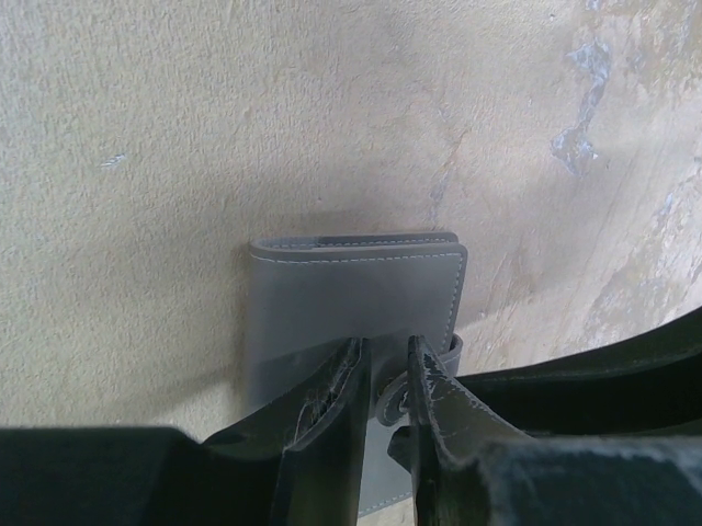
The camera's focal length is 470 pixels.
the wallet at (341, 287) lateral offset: Left 0.013 m
